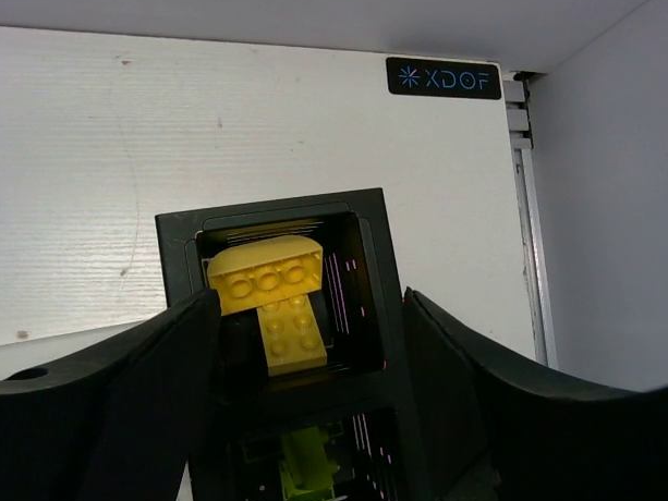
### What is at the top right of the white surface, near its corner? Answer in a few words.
A black XDOF label

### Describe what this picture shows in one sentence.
A wrist camera looks down past two dark gripper fingers at a black container with yellow toy blocks in one compartment and a green piece in another, on a white surface.

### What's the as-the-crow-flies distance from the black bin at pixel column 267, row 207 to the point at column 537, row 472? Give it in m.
About 0.156 m

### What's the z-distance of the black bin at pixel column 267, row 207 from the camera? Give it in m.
About 0.196 m

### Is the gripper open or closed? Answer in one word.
Open

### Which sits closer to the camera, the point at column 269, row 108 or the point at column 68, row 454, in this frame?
The point at column 68, row 454

